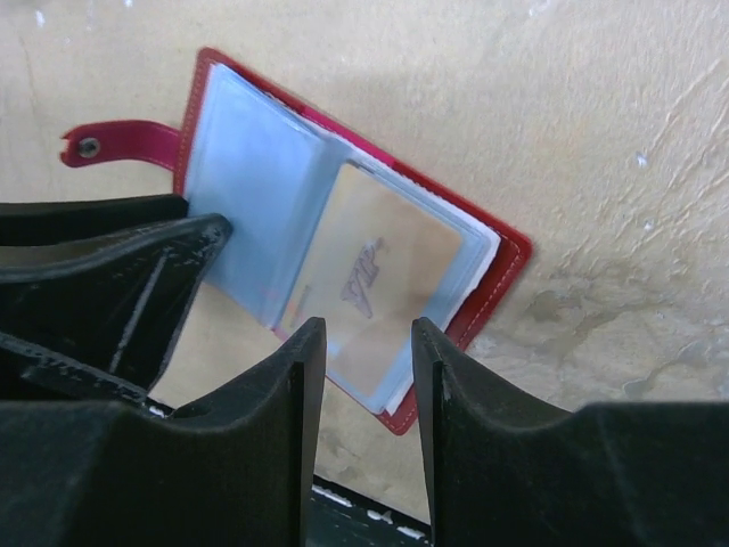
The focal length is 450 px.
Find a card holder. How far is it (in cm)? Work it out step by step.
Pixel: (259, 158)
Endpoints: (187, 111), (468, 342)
Size in the image = √((468 - 187)² + (342 - 111)²) = 364 px
Real size ≈ 15.8 cm
Distance = focal length × real size / size in the image = 450 × 15.8 / 364 = 19.5 cm
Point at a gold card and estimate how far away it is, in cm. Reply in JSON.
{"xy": [381, 255], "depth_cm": 17.2}
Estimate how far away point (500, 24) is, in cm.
13.6
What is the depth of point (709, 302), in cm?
13.3
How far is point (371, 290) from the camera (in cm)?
17.9
